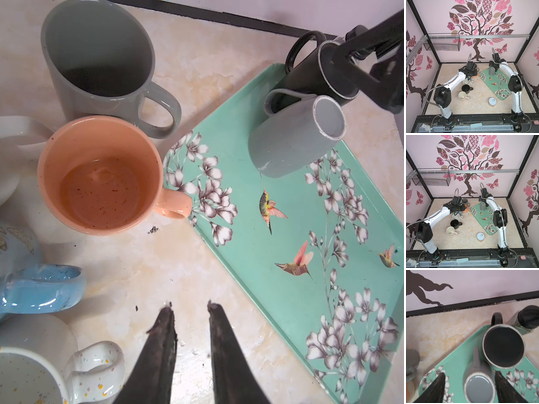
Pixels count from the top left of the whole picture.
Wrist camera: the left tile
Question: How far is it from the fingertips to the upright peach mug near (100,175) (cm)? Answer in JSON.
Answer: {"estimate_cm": 19.8}

